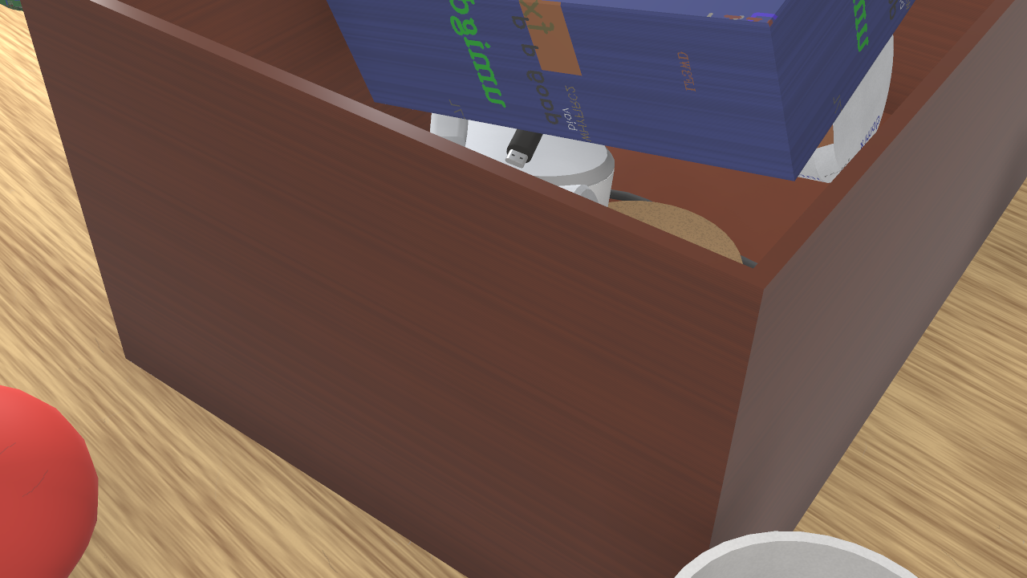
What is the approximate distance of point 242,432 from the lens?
42.3 centimetres

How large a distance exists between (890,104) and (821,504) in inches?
11.25

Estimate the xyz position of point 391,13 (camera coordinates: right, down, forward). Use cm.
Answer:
(-4.7, -10.5, 41.8)

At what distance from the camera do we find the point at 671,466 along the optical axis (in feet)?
0.91

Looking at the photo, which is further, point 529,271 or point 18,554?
point 18,554

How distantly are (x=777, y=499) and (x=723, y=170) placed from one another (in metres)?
0.26

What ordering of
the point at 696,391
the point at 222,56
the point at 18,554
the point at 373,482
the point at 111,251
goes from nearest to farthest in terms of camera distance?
the point at 696,391
the point at 222,56
the point at 18,554
the point at 373,482
the point at 111,251

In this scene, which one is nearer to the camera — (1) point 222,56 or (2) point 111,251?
(1) point 222,56

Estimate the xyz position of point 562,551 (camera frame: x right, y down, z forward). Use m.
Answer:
(0.015, 0.079, 0.330)

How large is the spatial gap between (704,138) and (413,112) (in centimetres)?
21.2

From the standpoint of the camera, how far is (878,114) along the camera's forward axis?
47.4 centimetres

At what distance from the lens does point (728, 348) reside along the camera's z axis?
24.5cm

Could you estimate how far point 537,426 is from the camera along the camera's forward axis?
0.30 meters

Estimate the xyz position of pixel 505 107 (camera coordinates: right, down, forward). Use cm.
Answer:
(-0.3, -6.9, 42.0)

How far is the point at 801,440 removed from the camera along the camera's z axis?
33.4 centimetres

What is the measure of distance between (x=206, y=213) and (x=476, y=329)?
0.359ft

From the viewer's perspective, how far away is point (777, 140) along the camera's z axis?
349 millimetres

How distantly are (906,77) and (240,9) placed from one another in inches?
14.02

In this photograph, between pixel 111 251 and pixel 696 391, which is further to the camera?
pixel 111 251

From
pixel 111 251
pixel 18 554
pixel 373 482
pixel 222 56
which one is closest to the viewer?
pixel 222 56

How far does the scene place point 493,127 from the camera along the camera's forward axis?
1.642 ft

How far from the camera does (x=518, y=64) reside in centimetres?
39.6

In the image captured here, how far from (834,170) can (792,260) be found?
226 mm
